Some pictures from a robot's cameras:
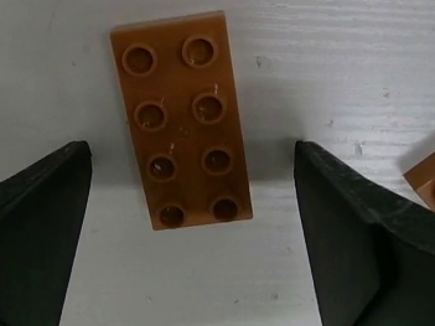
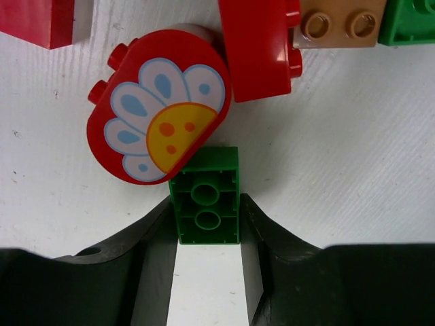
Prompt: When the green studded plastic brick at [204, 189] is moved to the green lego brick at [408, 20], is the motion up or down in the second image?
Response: up

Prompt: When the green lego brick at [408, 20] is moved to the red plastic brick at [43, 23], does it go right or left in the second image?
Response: left

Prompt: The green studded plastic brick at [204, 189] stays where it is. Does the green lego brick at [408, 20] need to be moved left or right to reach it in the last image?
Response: left

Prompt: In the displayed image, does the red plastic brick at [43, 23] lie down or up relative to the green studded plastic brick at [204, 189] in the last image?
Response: up

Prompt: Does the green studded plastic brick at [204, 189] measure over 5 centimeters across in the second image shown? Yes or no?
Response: No.

